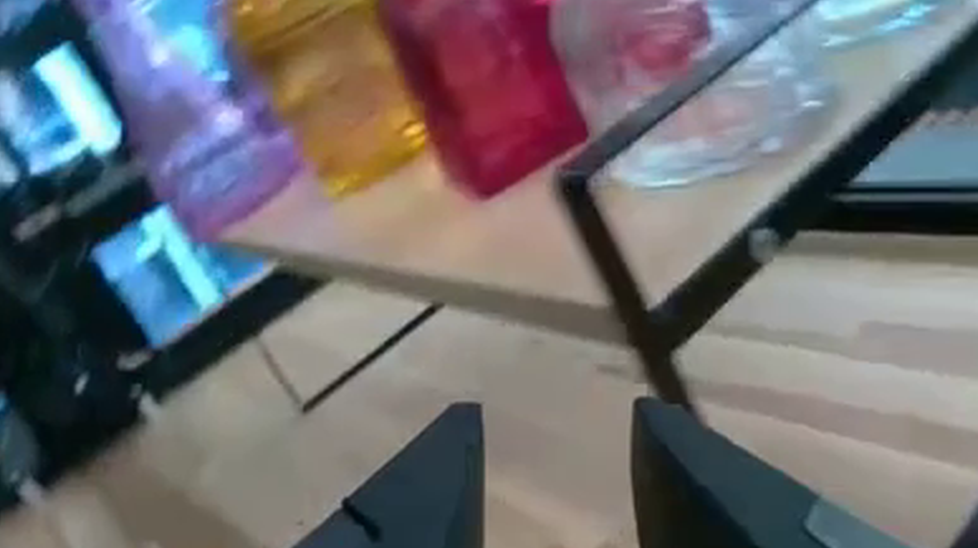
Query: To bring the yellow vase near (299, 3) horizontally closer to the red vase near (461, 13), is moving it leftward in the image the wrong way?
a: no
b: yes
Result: b
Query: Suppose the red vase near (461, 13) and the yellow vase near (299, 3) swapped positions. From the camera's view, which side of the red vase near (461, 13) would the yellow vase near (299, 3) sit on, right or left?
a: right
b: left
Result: a
